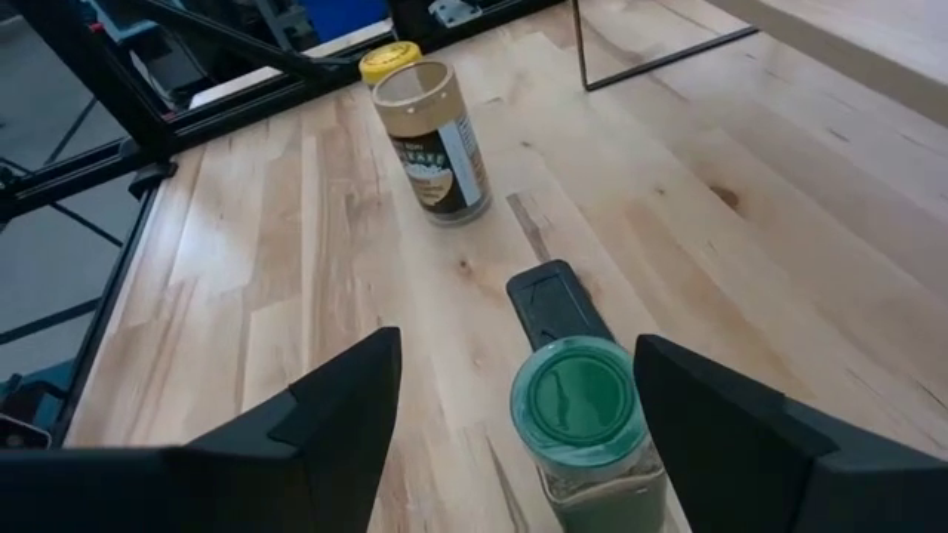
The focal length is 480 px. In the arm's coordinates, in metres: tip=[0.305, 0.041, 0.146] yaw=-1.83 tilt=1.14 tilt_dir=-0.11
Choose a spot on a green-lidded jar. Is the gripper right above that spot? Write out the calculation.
Green-lidded jar: at (581, 419)
Spot straight below the gripper: (561, 441)
Offset right in the image ≈ 0.007 m
Offset up in the image ≈ 0.006 m
Image right, in the arm's axes = (cos(yaw), sin(yaw)) = (cos(-1.83), sin(-1.83)) = (-0.256, -0.967)
Image up, in the arm's axes = (-sin(yaw), cos(yaw)) = (0.967, -0.256)
Move = offset right · image right + offset up · image up = 0.007 · (-0.256, -0.967) + 0.006 · (0.967, -0.256) = (0.004, -0.008) m
Target = tip + move = (0.305, 0.041) + (0.004, -0.008) = (0.309, 0.033) m
Distance to move = √(0.004² + (-0.008)²) = 0.009 m
Lined up (within 0.02 m)? 0.009 < 0.02, so yes
